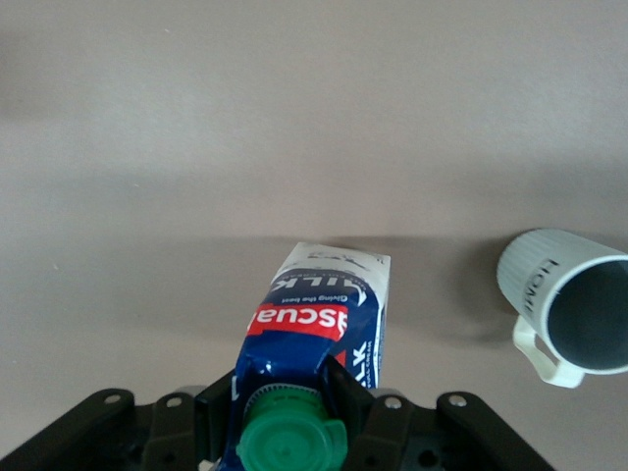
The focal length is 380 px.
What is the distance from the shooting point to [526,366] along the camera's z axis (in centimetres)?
35.6

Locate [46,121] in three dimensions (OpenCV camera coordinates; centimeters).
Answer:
(-25.5, -11.2, 35.5)

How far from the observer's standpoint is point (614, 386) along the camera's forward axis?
1.153 feet

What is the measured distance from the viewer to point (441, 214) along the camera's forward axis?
33.3cm

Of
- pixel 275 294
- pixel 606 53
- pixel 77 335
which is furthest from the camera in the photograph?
pixel 77 335

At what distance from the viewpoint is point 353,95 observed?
31.9 centimetres

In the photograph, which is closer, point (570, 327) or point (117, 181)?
point (570, 327)

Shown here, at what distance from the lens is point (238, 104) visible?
33.1cm

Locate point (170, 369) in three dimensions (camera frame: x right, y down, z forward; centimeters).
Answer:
(-15.6, 13.8, 40.3)

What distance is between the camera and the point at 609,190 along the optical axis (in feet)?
1.026

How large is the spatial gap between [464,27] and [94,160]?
0.345 metres

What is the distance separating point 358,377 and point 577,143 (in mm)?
278

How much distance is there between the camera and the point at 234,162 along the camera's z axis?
34.3 cm

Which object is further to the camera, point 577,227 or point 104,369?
point 104,369

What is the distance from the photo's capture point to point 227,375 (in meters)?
0.136

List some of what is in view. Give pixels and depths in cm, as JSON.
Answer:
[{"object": "blue-and-white milk carton", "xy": [319, 319], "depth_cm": 14.7}]

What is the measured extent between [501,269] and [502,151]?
10.0 centimetres

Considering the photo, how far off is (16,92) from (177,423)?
39.4cm
